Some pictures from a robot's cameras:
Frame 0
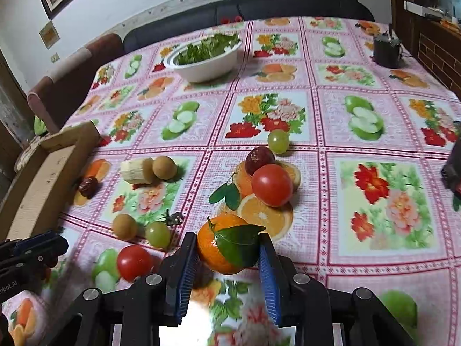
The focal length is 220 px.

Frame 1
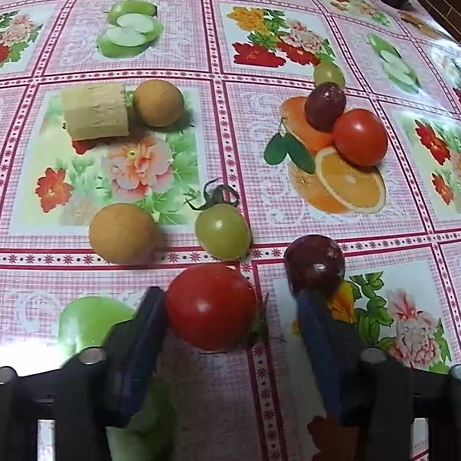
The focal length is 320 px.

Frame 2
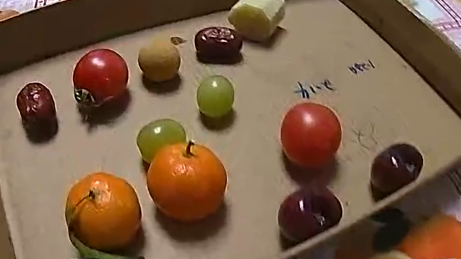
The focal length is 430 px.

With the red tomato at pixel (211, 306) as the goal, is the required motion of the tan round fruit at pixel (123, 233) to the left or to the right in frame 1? right
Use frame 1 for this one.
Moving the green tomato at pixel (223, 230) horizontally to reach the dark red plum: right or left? right
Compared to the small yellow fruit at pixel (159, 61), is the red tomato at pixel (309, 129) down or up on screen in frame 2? down
